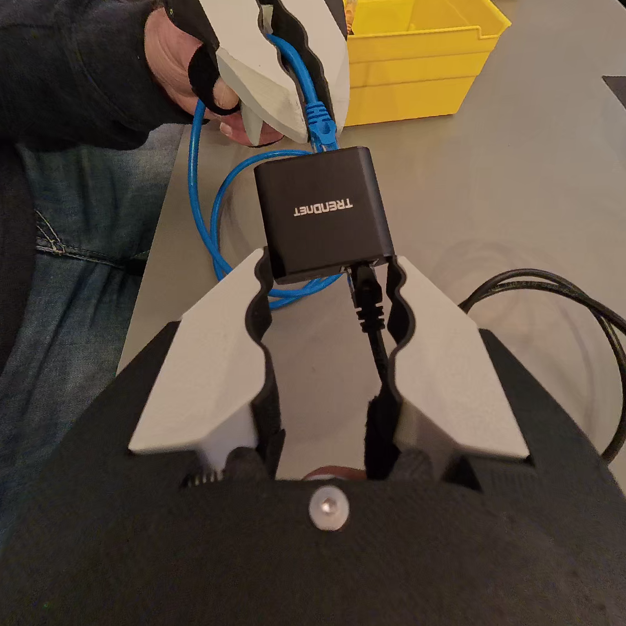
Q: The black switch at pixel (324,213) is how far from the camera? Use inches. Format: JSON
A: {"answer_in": 5.3}
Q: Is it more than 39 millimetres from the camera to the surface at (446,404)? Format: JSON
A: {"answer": true}
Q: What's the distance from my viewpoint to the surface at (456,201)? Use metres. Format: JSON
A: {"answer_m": 0.333}
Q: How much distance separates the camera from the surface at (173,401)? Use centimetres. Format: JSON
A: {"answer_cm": 7.3}
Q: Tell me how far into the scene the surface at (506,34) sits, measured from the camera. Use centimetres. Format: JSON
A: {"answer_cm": 47.7}
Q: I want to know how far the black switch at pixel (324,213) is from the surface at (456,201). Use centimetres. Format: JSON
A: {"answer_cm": 26.1}
